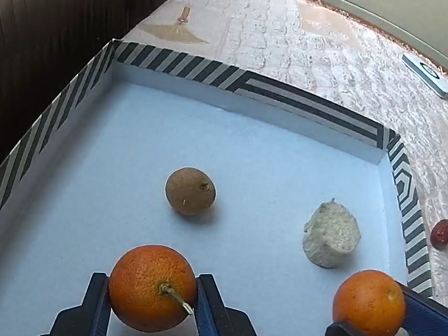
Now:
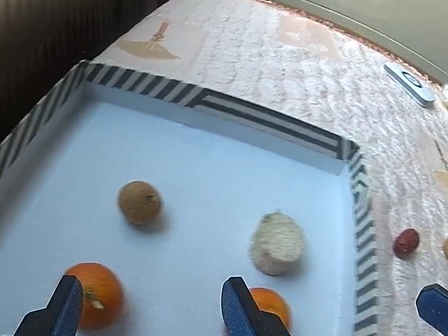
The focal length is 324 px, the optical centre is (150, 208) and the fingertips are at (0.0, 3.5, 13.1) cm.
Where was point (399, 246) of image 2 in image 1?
[437, 236]
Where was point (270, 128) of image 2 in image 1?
[313, 115]
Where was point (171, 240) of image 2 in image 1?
[225, 232]
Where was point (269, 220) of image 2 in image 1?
[325, 210]
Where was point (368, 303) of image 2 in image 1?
[422, 295]
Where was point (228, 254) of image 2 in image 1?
[284, 246]
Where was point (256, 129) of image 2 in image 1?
[299, 116]
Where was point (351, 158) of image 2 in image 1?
[392, 146]
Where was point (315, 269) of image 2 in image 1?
[367, 260]
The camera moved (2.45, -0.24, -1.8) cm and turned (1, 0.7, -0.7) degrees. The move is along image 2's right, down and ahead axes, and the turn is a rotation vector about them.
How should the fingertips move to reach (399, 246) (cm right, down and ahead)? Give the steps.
Same point in image 1: (437, 236)
Lens distortion: too large to triangulate
Depth by eye: about 18.6 cm
Right of the camera: about 18.4 cm
Down from the camera: about 2.8 cm
From the fingertips = (right, down, depth) - fingertips = (18.4, 2.8, 18.6) - (0.0, 3.5, 13.1) = (18.4, -0.7, 5.5) cm
Would the fingertips close on that exact spot? no
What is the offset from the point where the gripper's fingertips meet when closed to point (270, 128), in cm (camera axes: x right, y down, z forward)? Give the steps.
Same point in image 1: (313, 115)
Lens distortion: too large to triangulate
Depth by eye: about 22.1 cm
Right of the camera: about 8.9 cm
Down from the camera: about -5.9 cm
From the fingertips = (right, down, depth) - fingertips = (8.9, -5.9, 22.1) - (0.0, 3.5, 13.1) = (8.9, -9.4, 9.0) cm
Would the fingertips close on that exact spot? no
